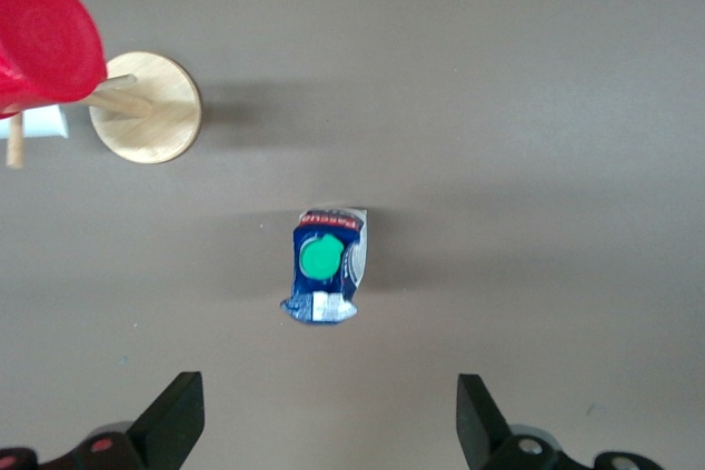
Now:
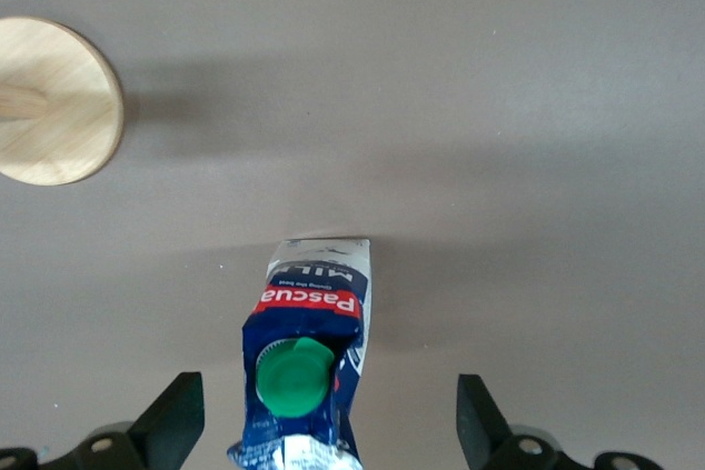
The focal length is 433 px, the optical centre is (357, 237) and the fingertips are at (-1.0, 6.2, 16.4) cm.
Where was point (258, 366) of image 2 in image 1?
[301, 251]
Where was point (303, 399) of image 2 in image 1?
[325, 269]
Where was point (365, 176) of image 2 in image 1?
[366, 165]
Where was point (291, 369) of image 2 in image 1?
[320, 251]
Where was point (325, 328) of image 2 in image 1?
[339, 233]
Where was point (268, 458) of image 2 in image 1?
[304, 305]
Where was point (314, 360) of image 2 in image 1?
[332, 247]
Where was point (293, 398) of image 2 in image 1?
[320, 268]
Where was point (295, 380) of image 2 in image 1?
[321, 257]
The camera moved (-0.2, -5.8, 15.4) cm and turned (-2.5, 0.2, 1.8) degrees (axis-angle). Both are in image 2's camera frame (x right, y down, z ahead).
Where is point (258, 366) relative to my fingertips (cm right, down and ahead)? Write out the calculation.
Match in image 1: (301, 251)
Lens distortion: small
Corrected for the turn = (301, 251) rotated by (2.5, -0.2, -1.8) degrees = (300, 234)
Shift in y = 234 - 366 = -132 px
Pixels from centre = 234 - 237 = -3 px
Depth = (focal length × move down - pixels from centre × move ahead) / shift = (433 × (-5.8) - (-3) × 15.4) / (-132) = (-2511.4 - (-46.2)) / (-132) = -2465.2 / (-132) = 18.7 cm
Right of the camera = (x - centre x) × depth / focal length = (258 - 357) × 18.7 / 433 = -4.3 cm
Down from the camera = (y - centre y) × depth / focal length = (366 - 237) × 18.7 / 433 = 5.6 cm
From the fingertips = (right, down, depth) - fingertips = (-4.3, 5.6, 18.7) - (-1.0, 6.2, 16.4) = (-3.3, -0.6, 2.3) cm
Would closing now pinch that exact spot? no
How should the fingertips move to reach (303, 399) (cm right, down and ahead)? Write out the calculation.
Match in image 1: (325, 269)
Lens distortion: small
Corrected for the turn = (325, 269) rotated by (2.5, -0.2, -1.8) degrees = (324, 251)
Shift in y = 251 - 399 = -148 px
Pixels from centre = 251 - 237 = 14 px
Depth = (focal length × move down - pixels from centre × move ahead) / shift = (433 × (-5.8) - 14 × 15.4) / (-148) = (-2511.4 - 215.6) / (-148) = -2727 / (-148) = 18.4 cm
Right of the camera = (x - centre x) × depth / focal length = (303 - 357) × 18.4 / 433 = -2.3 cm
Down from the camera = (y - centre y) × depth / focal length = (399 - 237) × 18.4 / 433 = 6.9 cm
From the fingertips = (right, down, depth) - fingertips = (-2.3, 6.9, 18.4) - (-1.0, 6.2, 16.4) = (-1.3, 0.7, 2.0) cm
Would closing now pinch that exact spot? no
